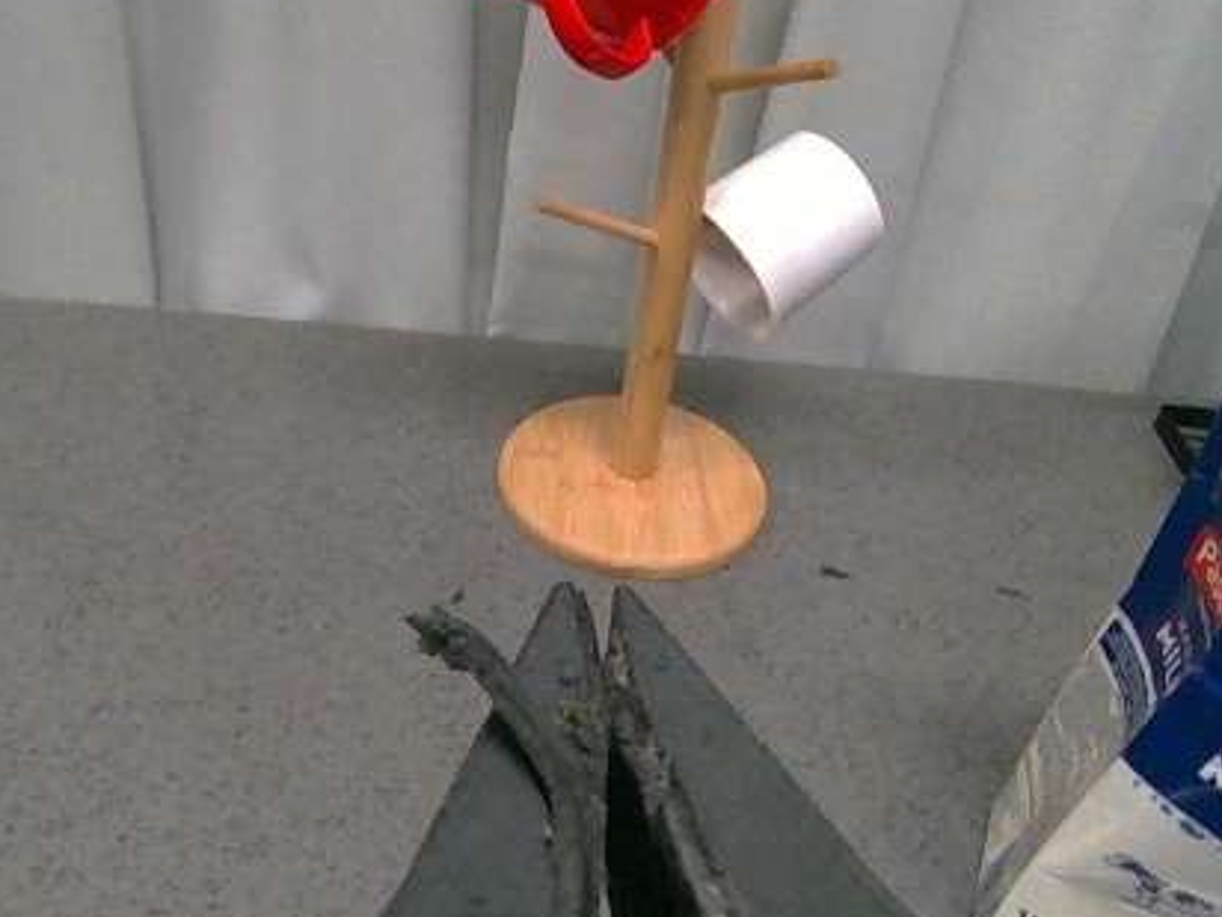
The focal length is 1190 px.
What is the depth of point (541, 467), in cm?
57.6
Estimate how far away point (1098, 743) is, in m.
0.340
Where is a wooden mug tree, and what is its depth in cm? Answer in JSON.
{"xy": [624, 482], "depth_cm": 57.1}
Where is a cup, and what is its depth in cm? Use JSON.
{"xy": [796, 215], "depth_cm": 49.6}
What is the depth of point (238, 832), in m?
0.409
